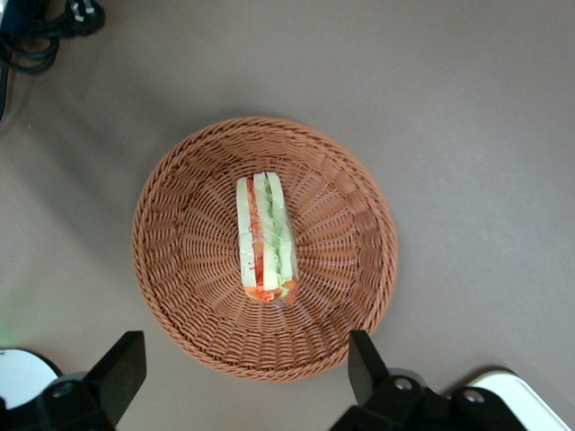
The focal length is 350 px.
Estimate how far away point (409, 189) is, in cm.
38.5
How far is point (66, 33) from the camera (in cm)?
40.6
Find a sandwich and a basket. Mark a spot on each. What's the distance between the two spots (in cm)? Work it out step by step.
Sandwich: pixel (264, 240), depth: about 32.2 cm
Basket: pixel (180, 225), depth: about 42.8 cm
Gap in the image plane: about 11.2 cm
Depth gap = 42.8 - 32.2 = 10.6 cm
Distance = sqrt(gap in the image plane^2 + depth gap^2) = sqrt(11.2^2 + 10.6^2) = 15.4 cm
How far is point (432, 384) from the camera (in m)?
0.42
